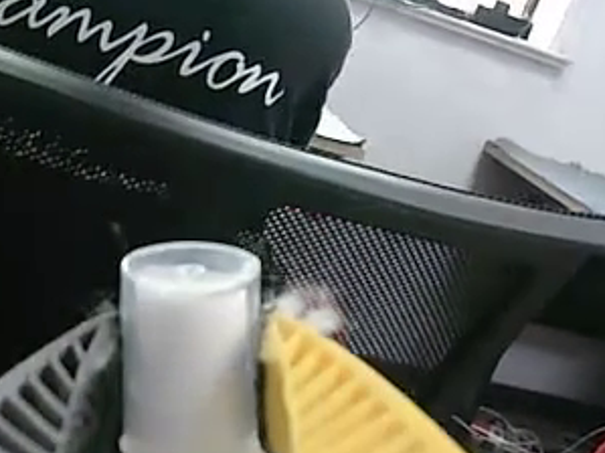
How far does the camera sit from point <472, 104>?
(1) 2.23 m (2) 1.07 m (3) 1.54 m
1
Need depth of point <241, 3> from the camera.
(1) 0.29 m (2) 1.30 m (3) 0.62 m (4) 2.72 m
3
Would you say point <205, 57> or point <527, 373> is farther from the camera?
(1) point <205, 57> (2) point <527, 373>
2
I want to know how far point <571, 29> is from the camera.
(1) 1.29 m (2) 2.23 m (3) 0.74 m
2
